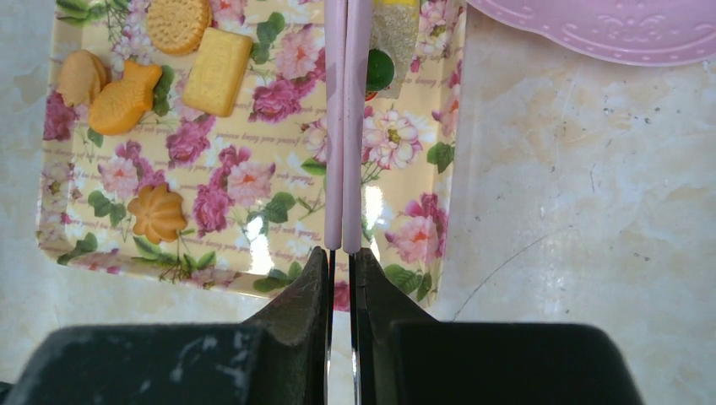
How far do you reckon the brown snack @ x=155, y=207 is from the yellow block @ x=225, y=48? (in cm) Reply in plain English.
Straight-line distance, the brown snack @ x=155, y=207 to the yellow block @ x=225, y=48: 11.7 centimeters.
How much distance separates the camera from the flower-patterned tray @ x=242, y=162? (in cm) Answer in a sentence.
From the lens, the flower-patterned tray @ x=242, y=162 is about 24.6 centimeters away.
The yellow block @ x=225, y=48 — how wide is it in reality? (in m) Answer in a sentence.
The width across the yellow block @ x=225, y=48 works out to 0.035 meters.
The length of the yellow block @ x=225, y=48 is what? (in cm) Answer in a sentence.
The longest measurement of the yellow block @ x=225, y=48 is around 5.5 centimeters.
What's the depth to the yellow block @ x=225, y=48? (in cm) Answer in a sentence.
The z-distance from the camera to the yellow block @ x=225, y=48 is 24.1 centimeters.
